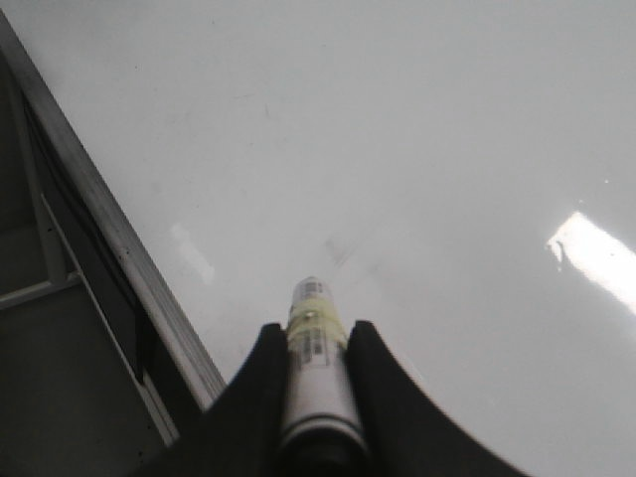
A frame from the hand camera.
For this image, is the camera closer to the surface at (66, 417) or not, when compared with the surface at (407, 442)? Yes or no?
No
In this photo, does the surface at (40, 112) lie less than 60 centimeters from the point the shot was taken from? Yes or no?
Yes
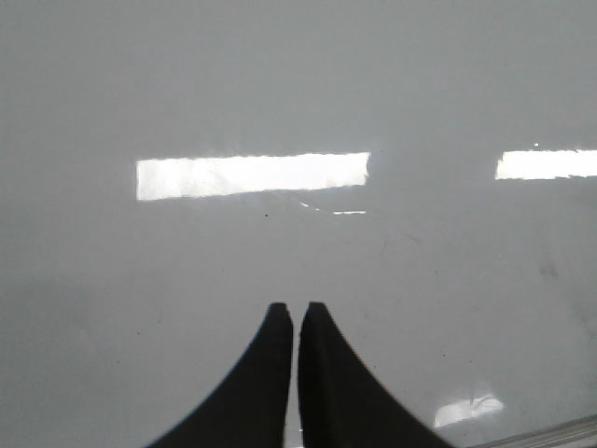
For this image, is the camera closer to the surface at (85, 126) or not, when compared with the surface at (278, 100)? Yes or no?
Yes
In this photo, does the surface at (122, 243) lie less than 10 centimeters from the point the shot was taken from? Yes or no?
No
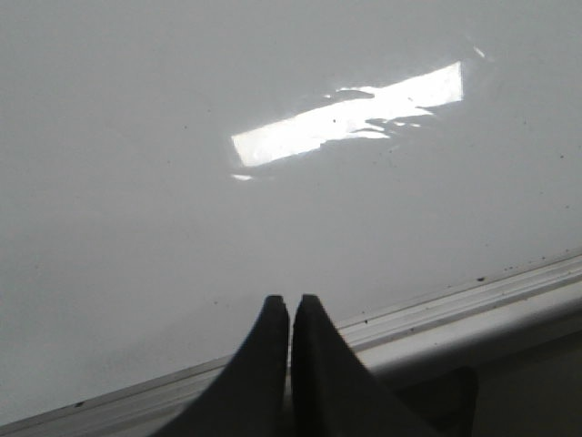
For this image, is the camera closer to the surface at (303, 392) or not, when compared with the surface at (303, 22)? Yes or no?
Yes
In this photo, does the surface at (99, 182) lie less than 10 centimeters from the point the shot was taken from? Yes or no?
No
